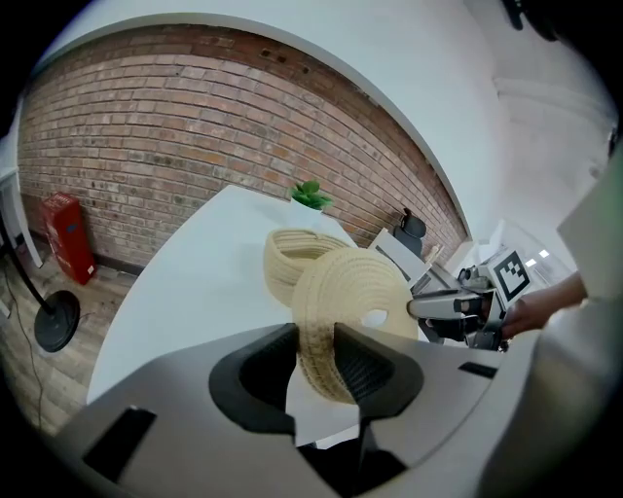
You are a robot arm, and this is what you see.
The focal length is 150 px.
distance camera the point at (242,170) The camera is 0.605 m from the point at (242,170).
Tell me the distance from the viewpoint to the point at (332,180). 0.765 m.
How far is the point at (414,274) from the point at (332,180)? That's roughly 0.659 m.
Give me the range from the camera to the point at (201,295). It's about 0.179 m away.
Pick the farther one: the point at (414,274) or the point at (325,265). It would be the point at (414,274).
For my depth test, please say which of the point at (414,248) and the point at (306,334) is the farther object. That's the point at (414,248).
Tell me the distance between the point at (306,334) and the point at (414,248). Just about 1.201 m.
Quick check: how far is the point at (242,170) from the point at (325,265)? Approximately 0.705 m.
